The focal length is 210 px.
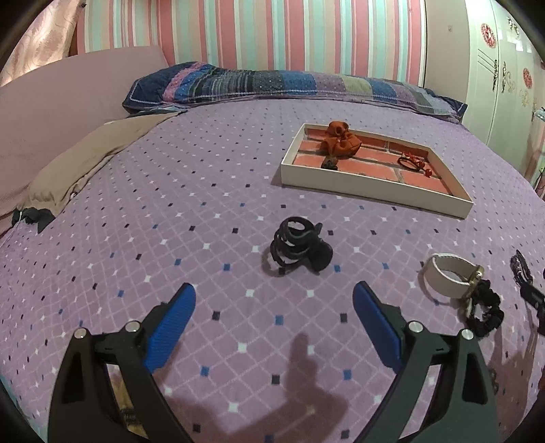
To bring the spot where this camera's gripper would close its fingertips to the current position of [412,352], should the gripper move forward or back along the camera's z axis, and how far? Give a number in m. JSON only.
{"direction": "back", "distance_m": 0.080}

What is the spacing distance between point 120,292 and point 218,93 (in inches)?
42.19

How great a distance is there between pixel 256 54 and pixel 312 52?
44.1cm

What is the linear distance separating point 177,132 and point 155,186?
34.4 cm

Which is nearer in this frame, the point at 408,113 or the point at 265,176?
the point at 265,176

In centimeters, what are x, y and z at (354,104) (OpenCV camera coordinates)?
(40.6, -59.5, 87.1)

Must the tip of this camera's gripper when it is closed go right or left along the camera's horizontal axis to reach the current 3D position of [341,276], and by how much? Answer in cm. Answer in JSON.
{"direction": "right", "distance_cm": 6.6}

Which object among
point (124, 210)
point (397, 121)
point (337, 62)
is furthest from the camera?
point (337, 62)

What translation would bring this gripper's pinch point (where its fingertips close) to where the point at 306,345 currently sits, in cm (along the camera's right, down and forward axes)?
(2.6, 6.0, 1.2)

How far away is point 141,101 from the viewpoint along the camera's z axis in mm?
901

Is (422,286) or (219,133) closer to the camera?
(422,286)

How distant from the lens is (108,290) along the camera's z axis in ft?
0.55

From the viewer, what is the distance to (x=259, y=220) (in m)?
0.25

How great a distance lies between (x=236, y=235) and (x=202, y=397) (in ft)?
0.55

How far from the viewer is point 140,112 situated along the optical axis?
0.88 m

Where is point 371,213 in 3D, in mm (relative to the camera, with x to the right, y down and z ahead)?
(131, -13, 257)

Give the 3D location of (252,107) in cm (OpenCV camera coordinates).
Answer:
(-8.4, -48.3, 77.7)

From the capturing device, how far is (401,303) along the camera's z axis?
0.16 meters

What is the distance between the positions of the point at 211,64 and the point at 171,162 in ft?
4.55

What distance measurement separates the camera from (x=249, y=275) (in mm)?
193

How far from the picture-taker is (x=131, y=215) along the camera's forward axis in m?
0.27

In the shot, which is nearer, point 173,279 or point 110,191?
point 173,279

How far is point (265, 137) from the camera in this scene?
0.49 m

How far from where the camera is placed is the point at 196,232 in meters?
0.23

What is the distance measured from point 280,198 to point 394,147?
1.154ft

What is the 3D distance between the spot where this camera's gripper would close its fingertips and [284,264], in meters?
0.06

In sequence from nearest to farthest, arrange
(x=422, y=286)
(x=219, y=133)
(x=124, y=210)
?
1. (x=422, y=286)
2. (x=124, y=210)
3. (x=219, y=133)
